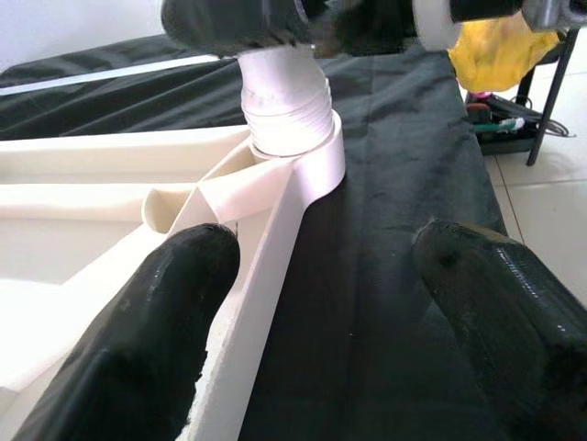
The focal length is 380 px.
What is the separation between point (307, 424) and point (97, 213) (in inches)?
6.94

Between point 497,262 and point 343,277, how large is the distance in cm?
12.1

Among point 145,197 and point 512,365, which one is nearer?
point 512,365

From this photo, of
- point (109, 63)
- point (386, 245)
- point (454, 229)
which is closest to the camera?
point (454, 229)

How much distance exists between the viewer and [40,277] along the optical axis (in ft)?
0.70

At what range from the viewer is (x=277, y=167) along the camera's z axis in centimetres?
20.7

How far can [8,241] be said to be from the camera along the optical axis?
0.799 ft

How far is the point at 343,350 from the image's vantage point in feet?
0.54

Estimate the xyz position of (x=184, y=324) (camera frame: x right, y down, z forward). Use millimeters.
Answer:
(-21, 19, 69)

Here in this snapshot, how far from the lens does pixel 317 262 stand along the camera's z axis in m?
0.20

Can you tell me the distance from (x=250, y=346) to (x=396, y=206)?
11.7 centimetres

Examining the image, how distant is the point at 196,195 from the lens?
0.20 meters

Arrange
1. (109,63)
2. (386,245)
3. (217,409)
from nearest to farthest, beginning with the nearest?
(217,409) < (386,245) < (109,63)

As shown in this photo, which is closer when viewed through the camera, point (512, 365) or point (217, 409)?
point (512, 365)

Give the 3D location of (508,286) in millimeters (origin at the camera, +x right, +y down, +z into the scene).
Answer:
(38, 12, 67)

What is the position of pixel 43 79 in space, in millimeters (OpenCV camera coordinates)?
(-353, -193, 518)

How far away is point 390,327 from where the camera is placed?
0.544 feet

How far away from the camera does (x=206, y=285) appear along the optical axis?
8.0 centimetres

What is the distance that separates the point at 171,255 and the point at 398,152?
205 mm

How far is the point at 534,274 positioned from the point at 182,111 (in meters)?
0.34

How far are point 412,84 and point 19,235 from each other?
311 mm

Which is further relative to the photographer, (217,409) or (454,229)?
(217,409)

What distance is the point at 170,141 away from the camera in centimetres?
25.9
